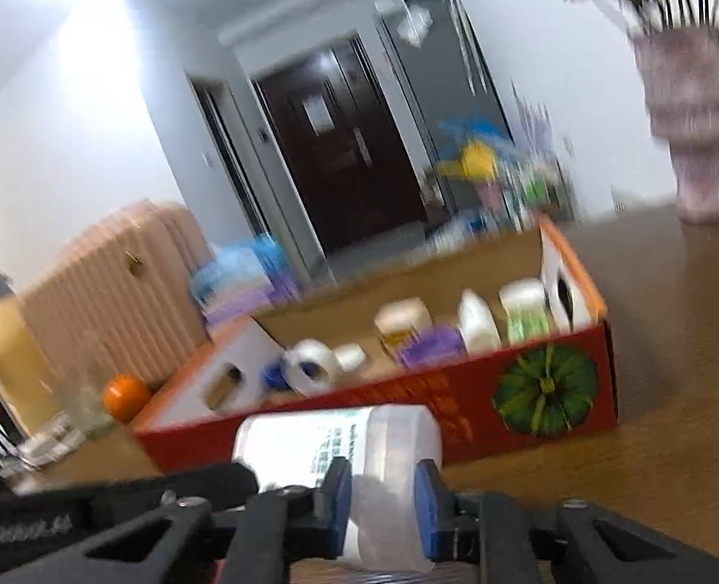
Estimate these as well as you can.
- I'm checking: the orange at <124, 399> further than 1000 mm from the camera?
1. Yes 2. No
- 2. No
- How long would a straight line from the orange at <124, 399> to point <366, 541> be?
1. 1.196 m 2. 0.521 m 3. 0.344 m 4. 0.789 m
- 2. 0.521 m
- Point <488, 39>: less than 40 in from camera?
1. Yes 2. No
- 2. No
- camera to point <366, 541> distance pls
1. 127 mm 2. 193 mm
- 1. 127 mm
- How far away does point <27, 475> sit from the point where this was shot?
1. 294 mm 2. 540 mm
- 2. 540 mm
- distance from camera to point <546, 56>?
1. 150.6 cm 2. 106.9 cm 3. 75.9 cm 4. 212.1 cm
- 1. 150.6 cm
